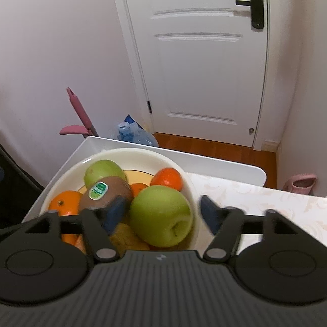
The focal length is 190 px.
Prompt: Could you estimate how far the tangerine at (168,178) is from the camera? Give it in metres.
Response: About 0.198 metres

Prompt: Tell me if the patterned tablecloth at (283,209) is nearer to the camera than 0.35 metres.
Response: Yes

